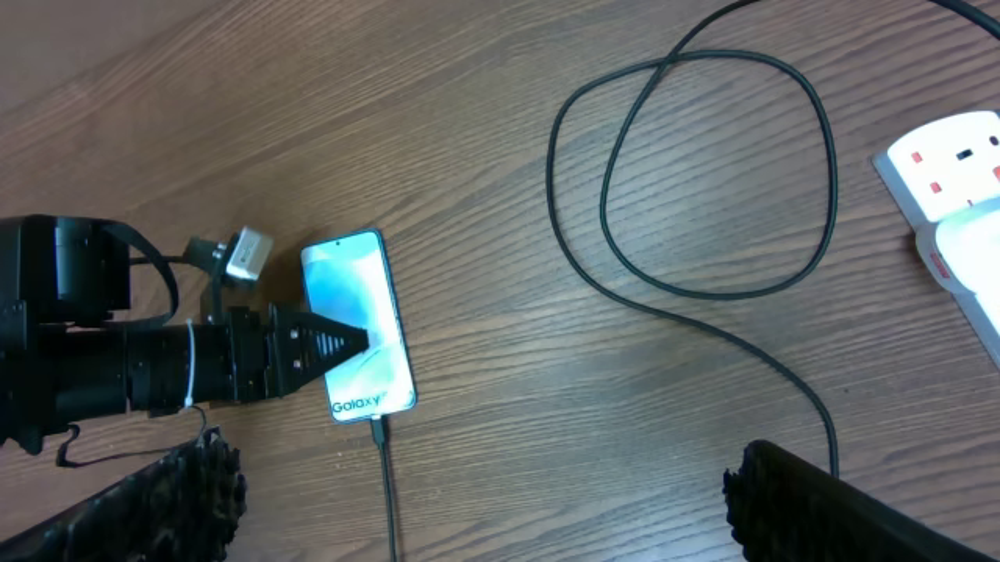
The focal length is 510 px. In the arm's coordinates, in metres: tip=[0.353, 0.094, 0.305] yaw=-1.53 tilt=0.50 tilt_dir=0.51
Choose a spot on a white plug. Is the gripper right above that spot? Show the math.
White plug: pixel (939, 164)
Going straight down, the gripper lands at: (594, 329)
Offset right in the image ~ 0.218 m
Offset up in the image ~ 0.111 m
Image right, in the arm's axes = (cos(yaw), sin(yaw)) = (cos(-1.53), sin(-1.53)) = (0.041, -0.999)
Image up, in the arm's axes = (-sin(yaw), cos(yaw)) = (0.999, 0.041)
Move = offset right * image right + offset up * image up = 0.218 * (0.041, -0.999) + 0.111 * (0.999, 0.041) = (0.120, -0.213) m
Goal = tip + move = (0.353, 0.094) + (0.120, -0.213) = (0.473, -0.119) m
Length of the move = sqrt(0.120**2 + (-0.213)**2) = 0.244 m
Lined up (within 0.02 m)? 0.244 >= 0.02, so no
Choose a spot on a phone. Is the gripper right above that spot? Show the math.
Phone: pixel (346, 263)
Going straight down, the gripper lands at: (594, 329)
Offset right in the image ~ -0.216 m
Offset up in the image ~ 0.054 m
Image right, in the arm's axes = (cos(yaw), sin(yaw)) = (cos(-1.53), sin(-1.53)) = (0.041, -0.999)
Image up, in the arm's axes = (-sin(yaw), cos(yaw)) = (0.999, 0.041)
Move = offset right * image right + offset up * image up = -0.216 * (0.041, -0.999) + 0.054 * (0.999, 0.041) = (0.045, 0.218) m
Goal = tip + move = (0.353, 0.094) + (0.045, 0.218) = (0.398, 0.312) m
Length of the move = sqrt(0.045**2 + 0.218**2) = 0.223 m
Lined up (within 0.02 m)? 0.223 >= 0.02, so no
